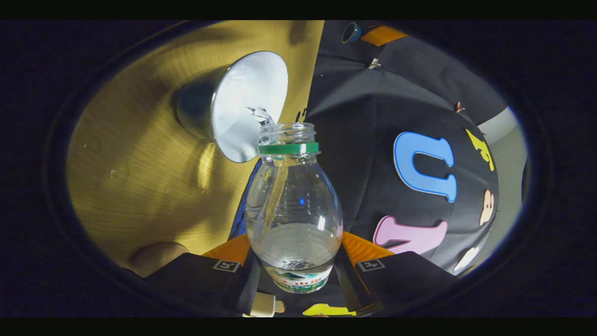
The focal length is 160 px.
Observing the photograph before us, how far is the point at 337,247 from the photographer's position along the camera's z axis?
9.2 centimetres

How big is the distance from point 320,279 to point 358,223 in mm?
318

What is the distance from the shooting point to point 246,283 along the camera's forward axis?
0.063 m

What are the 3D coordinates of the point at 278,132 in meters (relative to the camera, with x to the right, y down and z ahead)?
(-0.011, -0.021, 0.080)

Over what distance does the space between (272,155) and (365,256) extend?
0.097 m

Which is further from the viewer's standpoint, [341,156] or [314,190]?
[341,156]

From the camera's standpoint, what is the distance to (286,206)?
8.1 centimetres

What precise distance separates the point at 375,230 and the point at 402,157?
11.07 inches

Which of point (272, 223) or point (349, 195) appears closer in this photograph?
point (272, 223)

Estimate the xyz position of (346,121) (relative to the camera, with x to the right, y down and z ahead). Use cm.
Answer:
(17.7, -19.6, 53.1)

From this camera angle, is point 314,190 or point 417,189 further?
point 417,189

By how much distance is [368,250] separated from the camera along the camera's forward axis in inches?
3.50

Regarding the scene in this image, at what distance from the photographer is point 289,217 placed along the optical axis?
0.267 feet

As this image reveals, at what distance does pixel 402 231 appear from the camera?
1.096 ft

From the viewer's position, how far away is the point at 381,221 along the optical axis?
0.359 metres

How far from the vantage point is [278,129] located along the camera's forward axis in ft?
0.261

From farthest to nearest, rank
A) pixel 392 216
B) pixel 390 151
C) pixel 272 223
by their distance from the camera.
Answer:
pixel 390 151 → pixel 392 216 → pixel 272 223

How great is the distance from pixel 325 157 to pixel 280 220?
16.63 inches

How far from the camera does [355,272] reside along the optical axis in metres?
0.066

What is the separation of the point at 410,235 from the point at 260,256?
17.77 inches

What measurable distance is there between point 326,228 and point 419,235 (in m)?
0.458

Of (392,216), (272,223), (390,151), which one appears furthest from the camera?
(390,151)

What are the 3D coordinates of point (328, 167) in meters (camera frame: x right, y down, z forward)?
(0.092, -0.003, 0.469)
